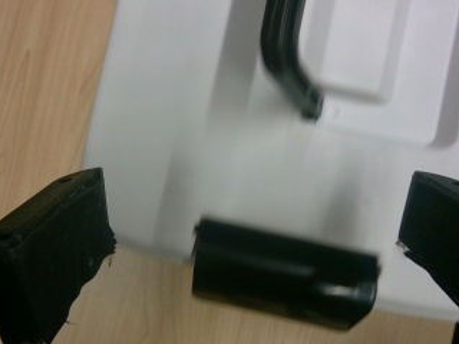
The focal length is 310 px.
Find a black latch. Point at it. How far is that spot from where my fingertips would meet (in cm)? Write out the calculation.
Where the fingertips would meet: pixel (251, 192), depth ≈ 11.4 cm
Black latch: pixel (284, 274), depth ≈ 11.4 cm
Forward = object depth - fingertip depth = 11.4 - 11.4 = 0.0 cm
Right of the fingertips ≈ 1.2 cm
Down from the fingertips ≈ 3.0 cm
Distance = √(forward² + right² + down²) = √(0.0² + 1.2² + 3.0²) = 3.2 cm
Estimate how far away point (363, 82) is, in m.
0.125
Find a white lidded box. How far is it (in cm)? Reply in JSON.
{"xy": [380, 165], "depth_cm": 12.1}
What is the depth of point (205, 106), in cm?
12.1
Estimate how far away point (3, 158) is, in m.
0.276
